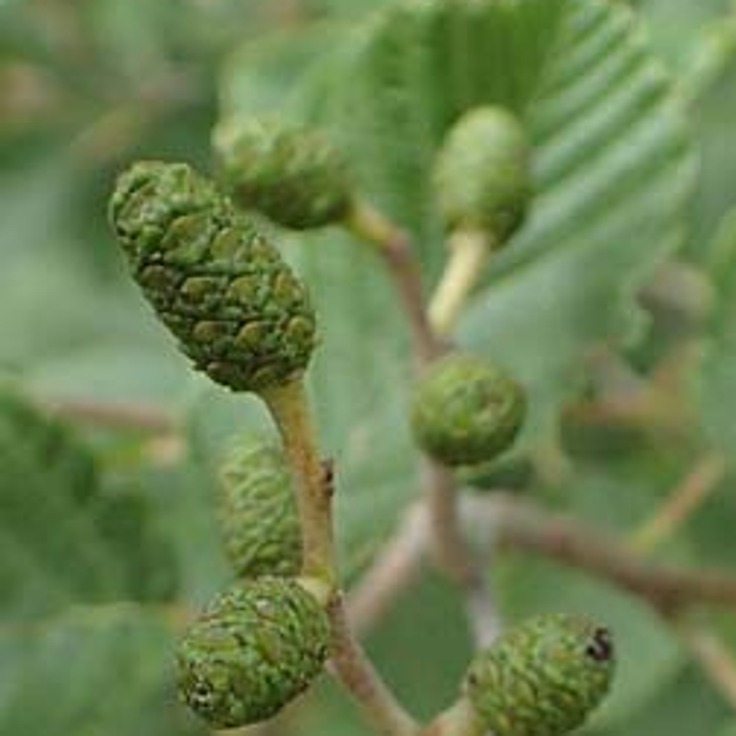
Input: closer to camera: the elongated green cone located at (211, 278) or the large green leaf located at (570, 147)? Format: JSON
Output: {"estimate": "elongated green cone"}
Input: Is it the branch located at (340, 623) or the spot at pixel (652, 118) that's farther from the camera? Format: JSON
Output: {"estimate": "spot at pixel (652, 118)"}
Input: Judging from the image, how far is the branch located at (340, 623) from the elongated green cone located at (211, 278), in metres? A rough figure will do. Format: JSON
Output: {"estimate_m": 0.03}
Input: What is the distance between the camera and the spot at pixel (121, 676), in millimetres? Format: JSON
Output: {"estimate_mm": 323}
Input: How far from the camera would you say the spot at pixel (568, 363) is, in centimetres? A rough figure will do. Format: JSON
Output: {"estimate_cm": 32}
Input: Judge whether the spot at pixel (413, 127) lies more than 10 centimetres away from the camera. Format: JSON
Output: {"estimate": true}
